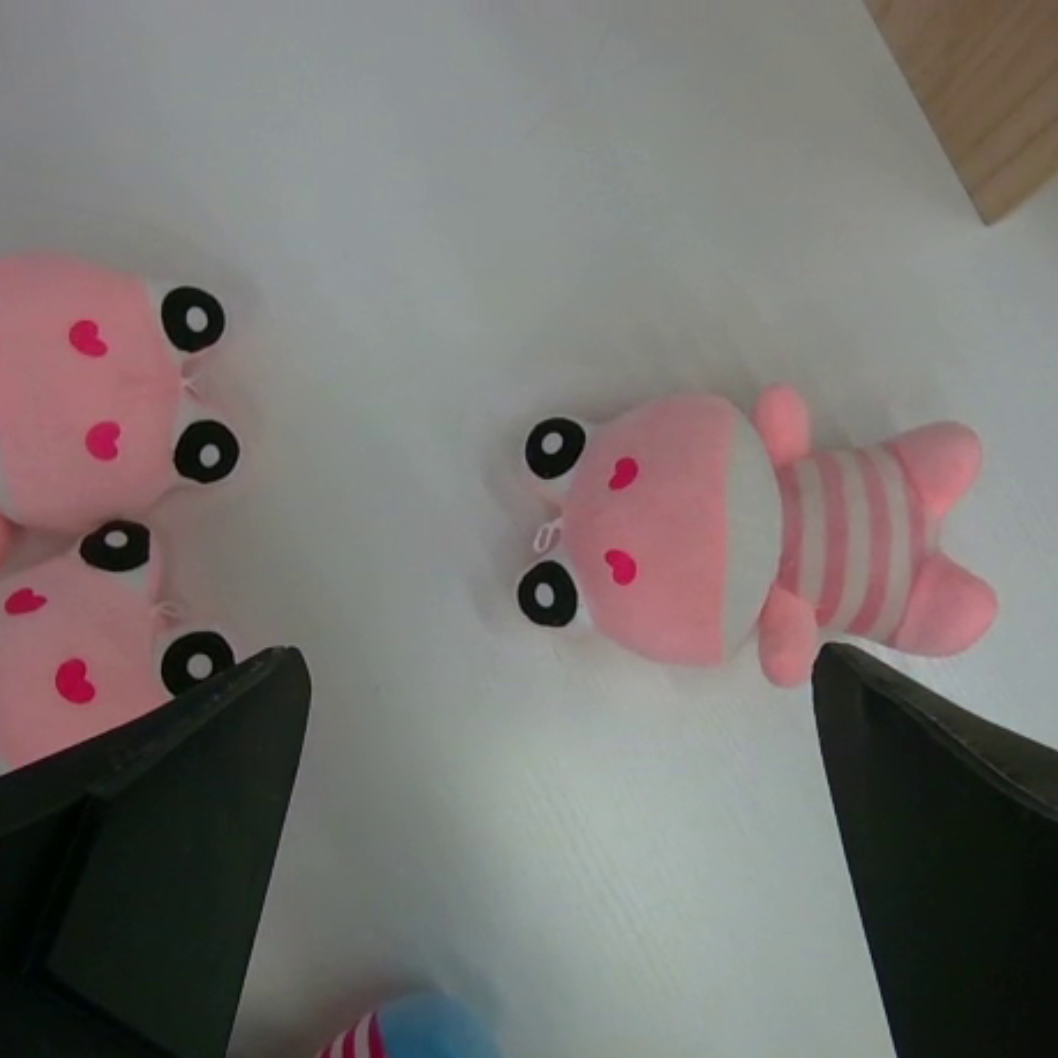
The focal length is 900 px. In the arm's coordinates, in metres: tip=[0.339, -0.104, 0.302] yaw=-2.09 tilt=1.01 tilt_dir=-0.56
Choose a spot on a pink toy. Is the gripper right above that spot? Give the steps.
Pink toy: pixel (706, 531)
Spot straight below the gripper: (521, 677)
Offset right in the image: about 0.071 m
Offset up in the image: about 0.057 m
Image right, in the arm's axes = (cos(yaw), sin(yaw)) = (cos(-2.09), sin(-2.09)) = (-0.496, -0.868)
Image up, in the arm's axes = (-sin(yaw), cos(yaw)) = (0.868, -0.496)
Move = offset right * image right + offset up * image up = 0.071 * (-0.496, -0.868) + 0.057 * (0.868, -0.496) = (0.014, -0.090) m
Goal = tip + move = (0.339, -0.104) + (0.014, -0.090) = (0.353, -0.194) m
Distance to move = sqrt(0.014^2 + (-0.090)^2) = 0.091 m
Lined up (within 0.02 m)? 0.091 >= 0.02, so no
